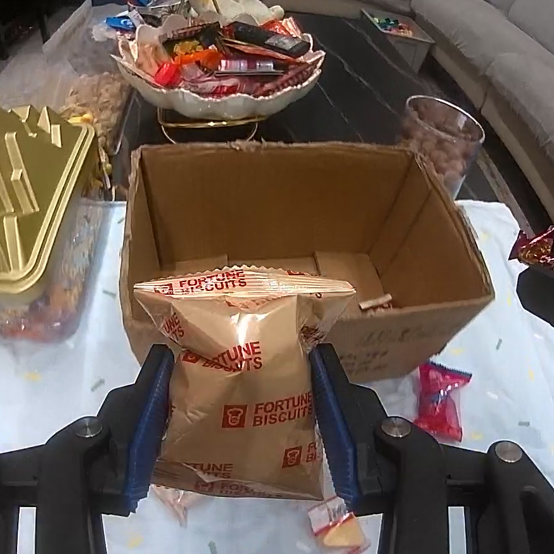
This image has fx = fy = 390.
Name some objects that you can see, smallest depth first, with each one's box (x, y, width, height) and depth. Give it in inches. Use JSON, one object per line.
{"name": "clear plastic jar", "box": [401, 95, 83, 103], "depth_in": 13.3}
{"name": "brown cardboard box", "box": [120, 143, 374, 239], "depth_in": 14.3}

